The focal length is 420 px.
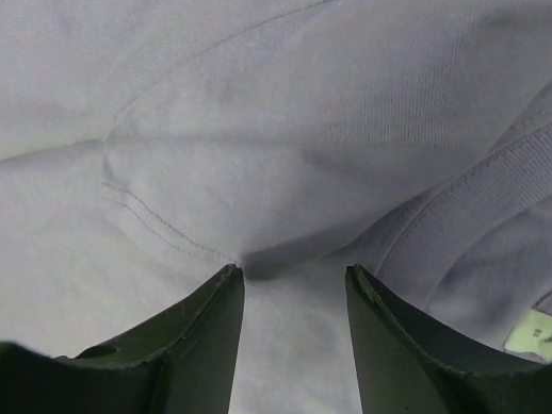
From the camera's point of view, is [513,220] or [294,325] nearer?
[513,220]

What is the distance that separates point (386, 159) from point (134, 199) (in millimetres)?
102

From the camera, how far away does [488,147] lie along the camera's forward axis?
119 mm

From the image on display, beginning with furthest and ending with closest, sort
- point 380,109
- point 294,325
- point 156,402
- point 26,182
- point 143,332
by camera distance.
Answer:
point 26,182 > point 294,325 > point 380,109 > point 143,332 > point 156,402

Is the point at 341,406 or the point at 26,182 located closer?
the point at 341,406

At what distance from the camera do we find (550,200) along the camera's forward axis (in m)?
0.121

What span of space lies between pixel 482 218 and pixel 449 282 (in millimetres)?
26

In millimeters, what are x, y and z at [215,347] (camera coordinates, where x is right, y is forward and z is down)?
(-14, 99, 33)

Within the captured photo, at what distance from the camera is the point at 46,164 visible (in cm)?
19.2

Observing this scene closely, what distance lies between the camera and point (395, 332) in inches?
3.34

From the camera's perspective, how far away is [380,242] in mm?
146

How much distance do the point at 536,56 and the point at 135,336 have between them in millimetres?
118

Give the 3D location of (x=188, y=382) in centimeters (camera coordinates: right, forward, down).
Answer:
(-1.6, 7.6, 3.2)

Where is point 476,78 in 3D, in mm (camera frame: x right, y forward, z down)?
(54, 111, -35)

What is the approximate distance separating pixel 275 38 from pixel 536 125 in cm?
8.1

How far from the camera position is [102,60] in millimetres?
159

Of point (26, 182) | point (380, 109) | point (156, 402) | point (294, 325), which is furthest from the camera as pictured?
point (26, 182)

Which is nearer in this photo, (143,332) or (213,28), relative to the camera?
(143,332)

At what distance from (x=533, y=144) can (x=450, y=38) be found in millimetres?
40

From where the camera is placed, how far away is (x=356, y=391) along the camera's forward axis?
17.4 cm

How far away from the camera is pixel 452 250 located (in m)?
0.138

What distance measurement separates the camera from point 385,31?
11.6 centimetres

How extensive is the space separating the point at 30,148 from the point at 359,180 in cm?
14.7
